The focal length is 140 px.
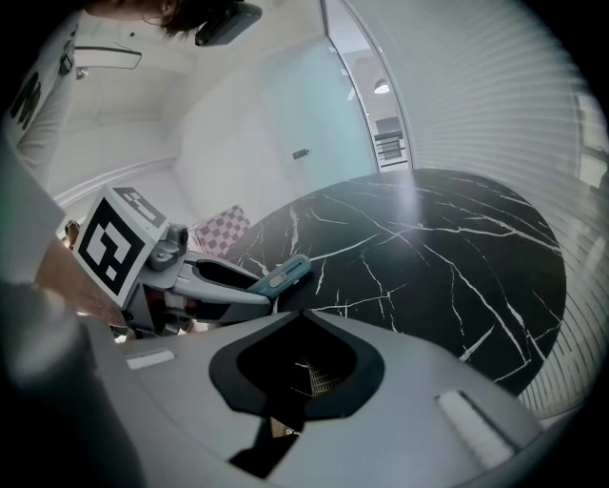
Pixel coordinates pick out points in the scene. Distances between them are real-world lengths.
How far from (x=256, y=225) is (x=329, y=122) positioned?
152.1cm

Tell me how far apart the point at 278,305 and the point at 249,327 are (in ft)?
0.301

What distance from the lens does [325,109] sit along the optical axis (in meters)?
1.229

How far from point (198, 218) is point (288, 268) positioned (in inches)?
116.26

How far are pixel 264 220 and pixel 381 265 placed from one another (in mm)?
496

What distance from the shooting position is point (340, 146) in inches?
55.77

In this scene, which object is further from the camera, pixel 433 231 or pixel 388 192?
pixel 388 192

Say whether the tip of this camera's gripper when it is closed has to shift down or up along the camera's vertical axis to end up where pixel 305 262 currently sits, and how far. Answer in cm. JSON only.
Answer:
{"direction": "up", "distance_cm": 2.8}

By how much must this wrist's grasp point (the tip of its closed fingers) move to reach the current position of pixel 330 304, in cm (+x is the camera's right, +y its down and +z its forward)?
(3.6, 1.3, 3.6)

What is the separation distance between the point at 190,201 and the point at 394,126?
12.914 ft

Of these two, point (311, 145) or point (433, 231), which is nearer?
point (433, 231)

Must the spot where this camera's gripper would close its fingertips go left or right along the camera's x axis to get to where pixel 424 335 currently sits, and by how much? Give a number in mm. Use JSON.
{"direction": "right", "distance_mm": 100}

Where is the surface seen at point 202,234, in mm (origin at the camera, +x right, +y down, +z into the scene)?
(-856, -56, 1073)

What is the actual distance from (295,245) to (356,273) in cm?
14.7

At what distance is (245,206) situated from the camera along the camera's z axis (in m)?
2.034

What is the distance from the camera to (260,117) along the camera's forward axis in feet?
4.489

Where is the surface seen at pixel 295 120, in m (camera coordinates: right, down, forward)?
(-0.090, -1.360, 1.339)

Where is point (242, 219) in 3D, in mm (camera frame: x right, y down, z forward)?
(-692, -247, 1545)

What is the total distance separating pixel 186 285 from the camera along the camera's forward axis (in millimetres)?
104

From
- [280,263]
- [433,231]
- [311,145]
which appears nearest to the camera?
[433,231]

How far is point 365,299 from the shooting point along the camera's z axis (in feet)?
0.430

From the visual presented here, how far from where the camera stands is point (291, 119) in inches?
52.73

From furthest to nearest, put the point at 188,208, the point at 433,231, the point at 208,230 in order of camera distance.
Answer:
1. the point at 188,208
2. the point at 208,230
3. the point at 433,231

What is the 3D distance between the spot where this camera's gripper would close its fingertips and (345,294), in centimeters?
6.6

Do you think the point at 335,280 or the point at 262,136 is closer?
the point at 335,280

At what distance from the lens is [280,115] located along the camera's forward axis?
1.330 m

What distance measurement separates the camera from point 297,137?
143.9 cm
